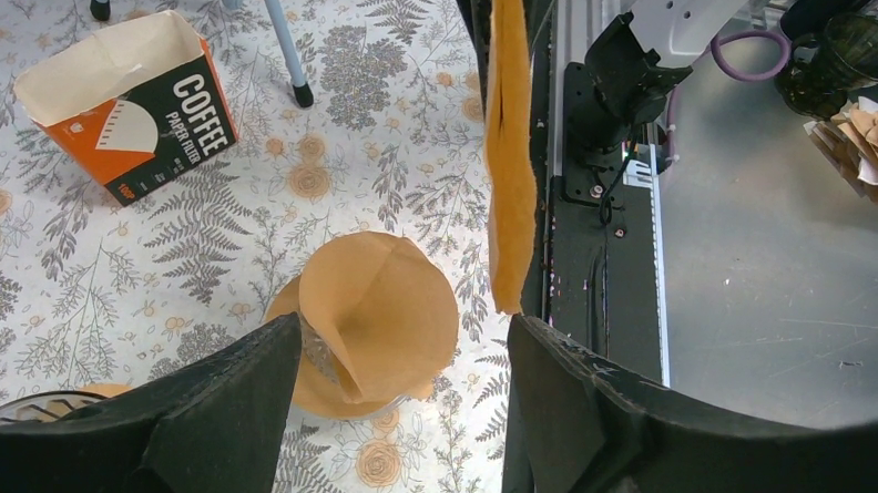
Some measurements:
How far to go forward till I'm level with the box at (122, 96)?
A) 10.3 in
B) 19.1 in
A

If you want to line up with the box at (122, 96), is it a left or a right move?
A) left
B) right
A

